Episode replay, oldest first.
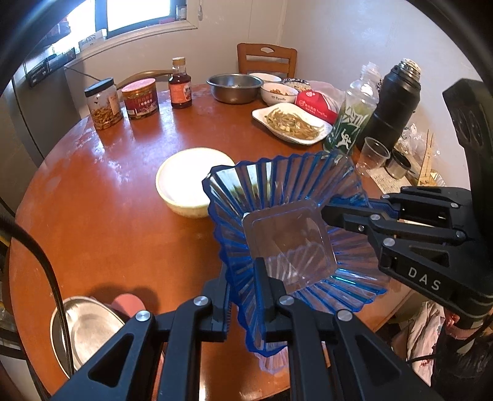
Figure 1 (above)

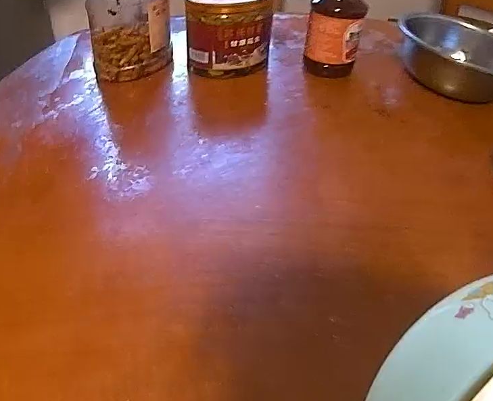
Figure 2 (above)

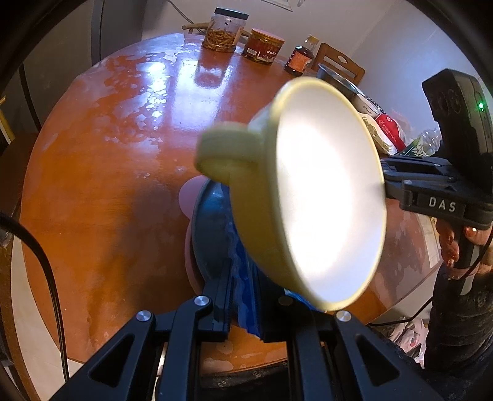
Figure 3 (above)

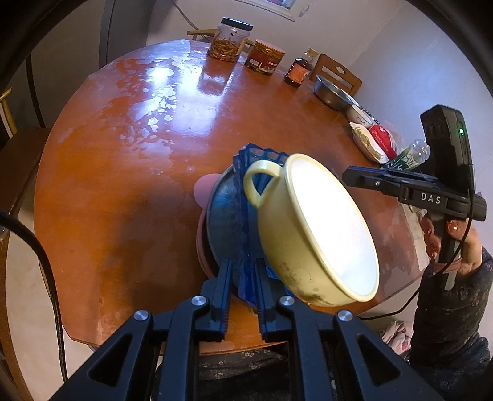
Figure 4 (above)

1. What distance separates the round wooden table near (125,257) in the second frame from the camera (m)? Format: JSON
{"value_m": 0.298}
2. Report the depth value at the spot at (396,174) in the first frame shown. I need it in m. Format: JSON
{"value_m": 0.360}
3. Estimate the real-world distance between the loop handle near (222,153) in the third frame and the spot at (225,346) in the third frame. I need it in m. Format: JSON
{"value_m": 0.153}
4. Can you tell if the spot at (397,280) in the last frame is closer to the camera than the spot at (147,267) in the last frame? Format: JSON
{"value": false}
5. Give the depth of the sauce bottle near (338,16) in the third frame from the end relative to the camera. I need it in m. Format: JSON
{"value_m": 0.408}
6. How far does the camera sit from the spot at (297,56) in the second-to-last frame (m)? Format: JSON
{"value_m": 0.387}
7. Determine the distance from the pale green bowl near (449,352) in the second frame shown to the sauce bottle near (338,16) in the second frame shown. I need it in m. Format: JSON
{"value_m": 0.406}
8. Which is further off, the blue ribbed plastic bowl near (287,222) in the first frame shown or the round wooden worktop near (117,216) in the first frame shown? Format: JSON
{"value": "round wooden worktop"}
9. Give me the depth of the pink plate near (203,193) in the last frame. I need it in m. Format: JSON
{"value_m": 0.208}
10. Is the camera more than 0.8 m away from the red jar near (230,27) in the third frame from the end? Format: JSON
{"value": false}
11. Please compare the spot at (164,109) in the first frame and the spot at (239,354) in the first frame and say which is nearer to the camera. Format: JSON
{"value": "spot at (239,354) in the first frame"}
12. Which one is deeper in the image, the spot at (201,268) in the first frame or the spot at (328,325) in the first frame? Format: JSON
{"value": "spot at (201,268) in the first frame"}
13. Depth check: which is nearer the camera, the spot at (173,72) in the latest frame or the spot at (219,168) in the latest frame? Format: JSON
{"value": "spot at (219,168) in the latest frame"}
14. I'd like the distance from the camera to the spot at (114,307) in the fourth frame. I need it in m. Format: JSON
{"value_m": 0.124}
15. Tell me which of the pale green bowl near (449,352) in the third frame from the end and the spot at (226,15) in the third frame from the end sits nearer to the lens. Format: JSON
{"value": "pale green bowl near (449,352) in the third frame from the end"}
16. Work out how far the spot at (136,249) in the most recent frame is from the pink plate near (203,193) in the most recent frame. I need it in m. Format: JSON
{"value_m": 0.095}
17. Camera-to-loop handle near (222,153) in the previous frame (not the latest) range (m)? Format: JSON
{"value_m": 0.056}
